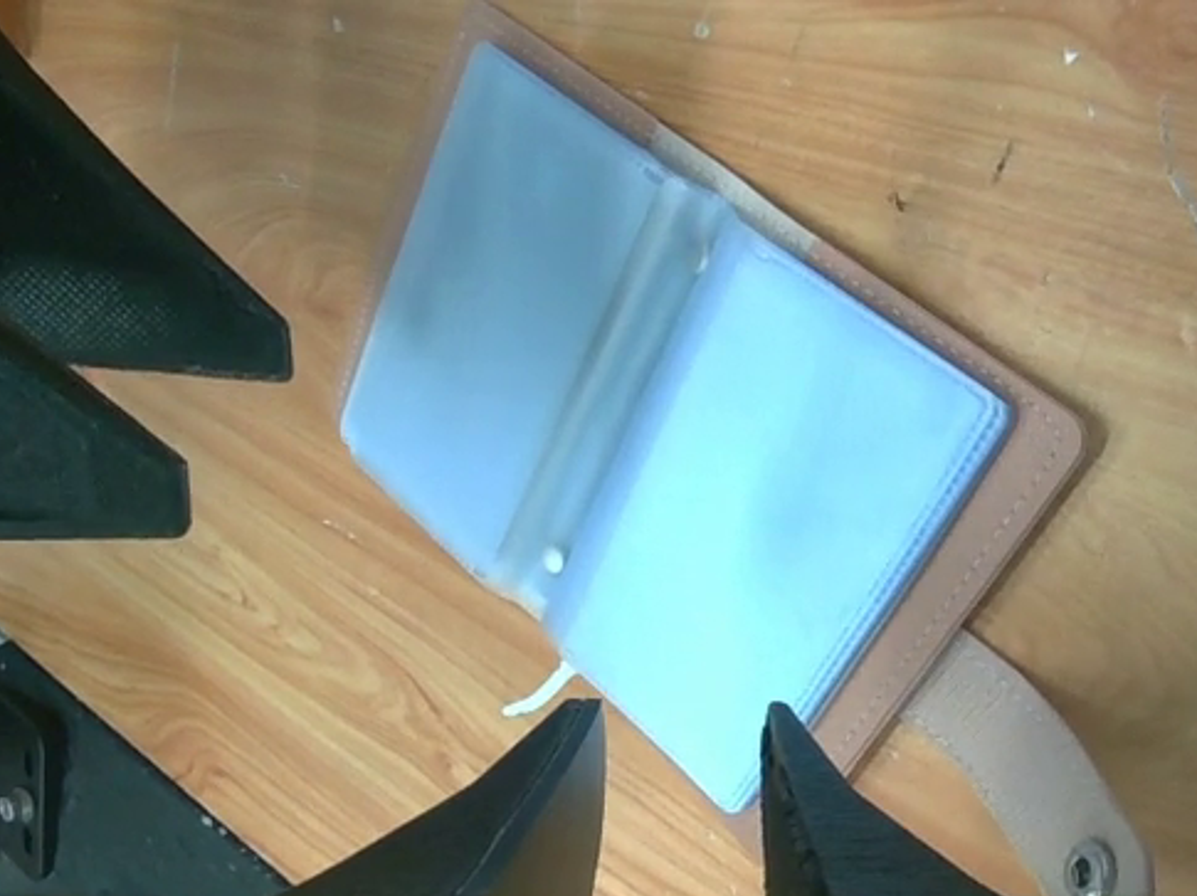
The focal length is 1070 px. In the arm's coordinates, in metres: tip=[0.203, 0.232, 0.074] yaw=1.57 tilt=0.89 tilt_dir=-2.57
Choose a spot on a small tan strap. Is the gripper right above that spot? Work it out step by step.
Small tan strap: pixel (983, 714)
Where the gripper would land: (840, 658)
Gap right in the image: about 0.024 m
Gap up in the image: about -0.008 m
Image right, in the arm's axes = (cos(yaw), sin(yaw)) = (cos(1.57), sin(1.57)) = (0.001, 1.000)
Image up, in the arm's axes = (-sin(yaw), cos(yaw)) = (-1.000, 0.001)
Move = gap right * image right + gap up * image up = 0.024 * (0.001, 1.000) + (-0.008) * (-1.000, 0.001) = (0.008, 0.024) m
New position = tip + move = (0.203, 0.232) + (0.008, 0.024) = (0.211, 0.256) m
Distance to move = sqrt(0.008^2 + 0.024^2) = 0.025 m
Lined up (within 0.02 m)? 0.025 >= 0.02, so no
